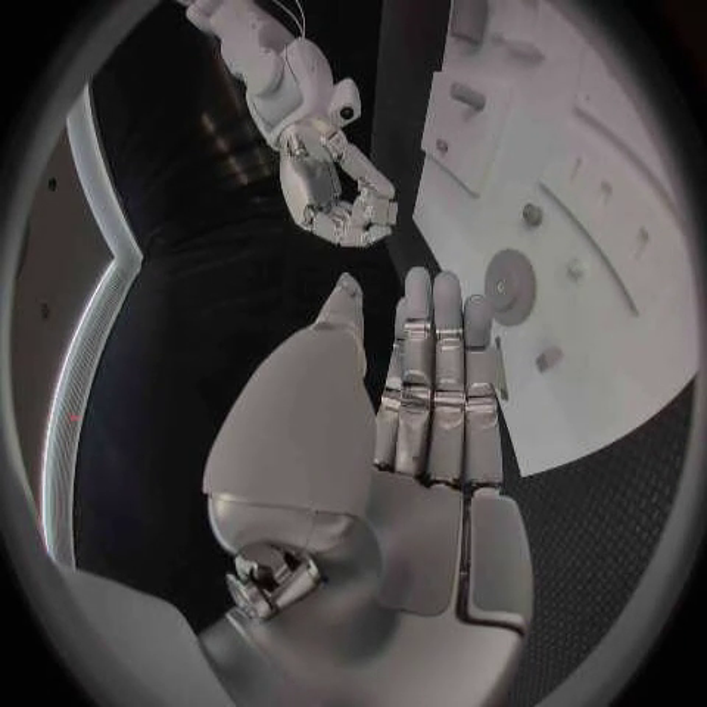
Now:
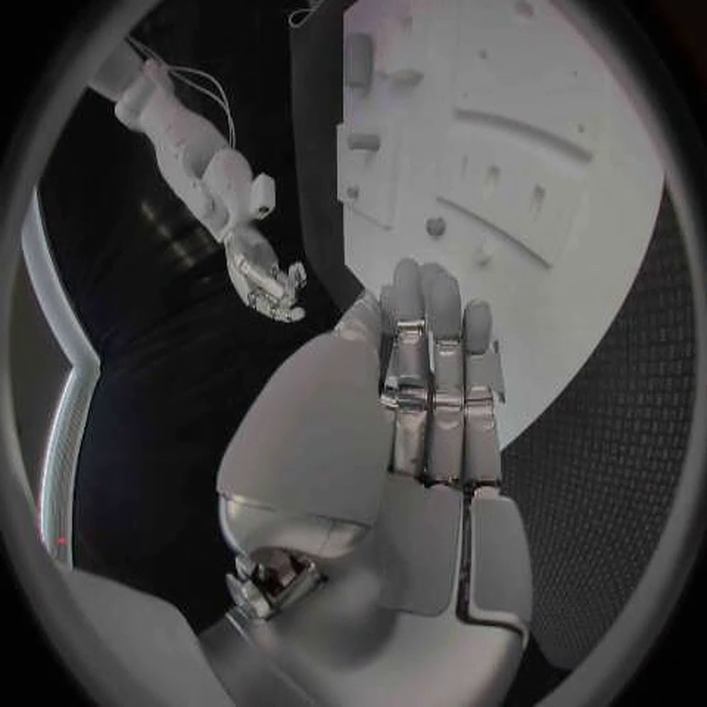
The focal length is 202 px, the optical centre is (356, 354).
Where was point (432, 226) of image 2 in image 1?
[529, 212]
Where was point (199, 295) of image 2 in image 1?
[250, 214]
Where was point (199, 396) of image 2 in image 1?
[236, 311]
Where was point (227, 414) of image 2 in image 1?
[261, 335]
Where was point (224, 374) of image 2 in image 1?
[264, 296]
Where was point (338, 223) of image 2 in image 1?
[414, 173]
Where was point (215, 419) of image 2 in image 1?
[248, 336]
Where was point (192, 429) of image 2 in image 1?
[223, 341]
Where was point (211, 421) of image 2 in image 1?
[243, 338]
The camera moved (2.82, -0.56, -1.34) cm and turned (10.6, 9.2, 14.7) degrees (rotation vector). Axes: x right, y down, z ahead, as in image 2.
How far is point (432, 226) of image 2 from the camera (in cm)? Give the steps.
In image 1: (529, 212)
Lens distortion: too large to triangulate
Depth by eye ≈ 16.7 cm
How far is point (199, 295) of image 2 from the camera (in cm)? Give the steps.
In image 1: (250, 214)
Lens distortion: too large to triangulate
Depth by eye ≈ 137.9 cm
